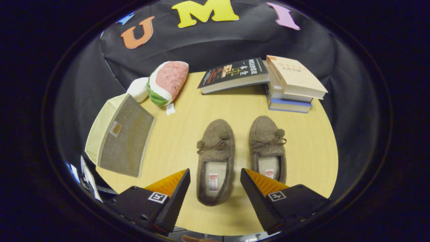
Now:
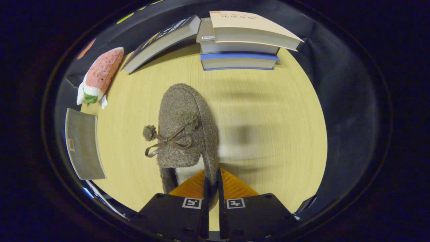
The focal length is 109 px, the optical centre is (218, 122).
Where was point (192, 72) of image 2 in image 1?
[261, 108]
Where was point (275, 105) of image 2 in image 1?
[307, 135]
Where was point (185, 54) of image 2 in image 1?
[253, 93]
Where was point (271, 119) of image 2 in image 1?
[306, 143]
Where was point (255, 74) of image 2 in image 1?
[297, 116]
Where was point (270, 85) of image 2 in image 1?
[305, 123]
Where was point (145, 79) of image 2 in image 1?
[222, 104]
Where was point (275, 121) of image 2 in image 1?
[307, 144]
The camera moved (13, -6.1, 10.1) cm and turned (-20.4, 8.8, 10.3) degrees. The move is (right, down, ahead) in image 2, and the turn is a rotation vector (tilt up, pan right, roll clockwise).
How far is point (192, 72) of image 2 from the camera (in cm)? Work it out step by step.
Same point in image 1: (261, 108)
Lens distortion: too large to triangulate
Depth ≈ 20.9 cm
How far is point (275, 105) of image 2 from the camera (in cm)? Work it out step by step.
Same point in image 1: (307, 135)
Lens distortion: too large to triangulate
Depth ≈ 18.7 cm
